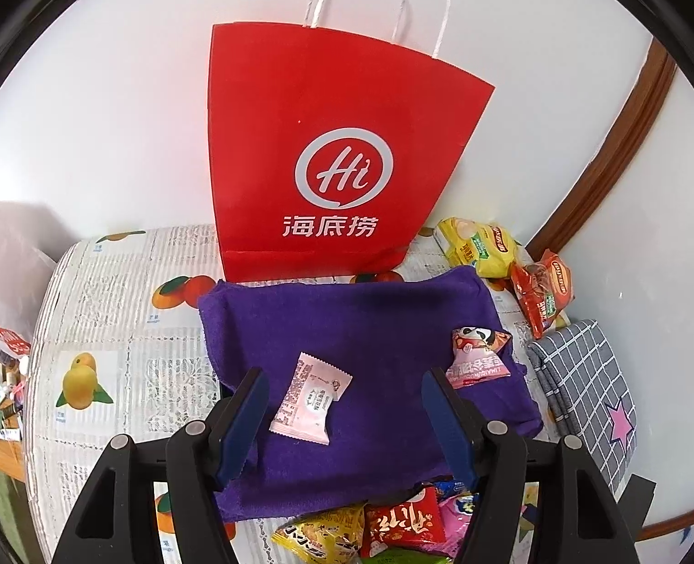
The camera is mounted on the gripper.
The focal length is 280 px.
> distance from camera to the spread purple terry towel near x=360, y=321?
0.313 m
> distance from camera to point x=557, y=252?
0.571 m
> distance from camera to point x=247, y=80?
0.143 m
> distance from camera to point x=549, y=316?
0.378 m
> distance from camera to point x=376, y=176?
0.237 m
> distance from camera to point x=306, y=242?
0.286 m
